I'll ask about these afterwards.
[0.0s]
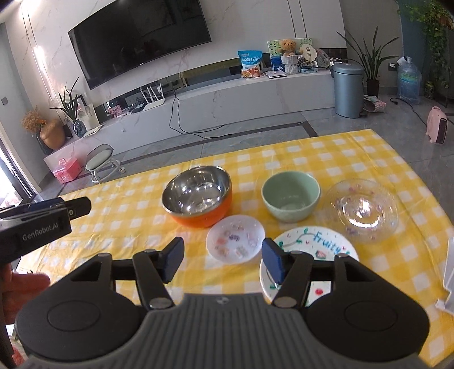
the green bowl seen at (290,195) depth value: 36cm
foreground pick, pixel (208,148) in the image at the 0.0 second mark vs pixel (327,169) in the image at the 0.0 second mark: pixel (327,169) in the image at the 0.0 second mark
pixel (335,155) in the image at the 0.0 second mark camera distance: 44cm
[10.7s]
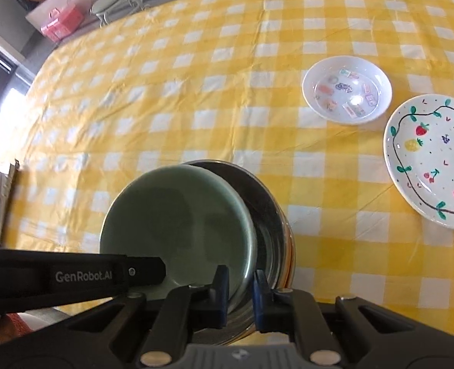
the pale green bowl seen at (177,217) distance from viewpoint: 17cm
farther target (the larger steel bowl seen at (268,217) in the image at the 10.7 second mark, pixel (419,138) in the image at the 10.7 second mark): pixel (419,138) in the image at the 10.7 second mark
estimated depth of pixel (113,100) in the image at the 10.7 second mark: 41cm
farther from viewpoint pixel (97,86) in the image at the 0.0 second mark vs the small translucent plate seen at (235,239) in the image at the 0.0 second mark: pixel (97,86) in the image at the 0.0 second mark
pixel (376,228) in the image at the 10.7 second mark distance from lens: 22cm
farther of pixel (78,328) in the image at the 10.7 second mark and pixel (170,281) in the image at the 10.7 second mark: pixel (170,281) in the image at the 10.7 second mark
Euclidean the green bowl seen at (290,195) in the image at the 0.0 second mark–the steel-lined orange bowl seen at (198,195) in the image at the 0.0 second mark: 16cm
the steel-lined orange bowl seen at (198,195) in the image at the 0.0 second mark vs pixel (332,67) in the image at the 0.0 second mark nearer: the steel-lined orange bowl seen at (198,195) in the image at the 0.0 second mark
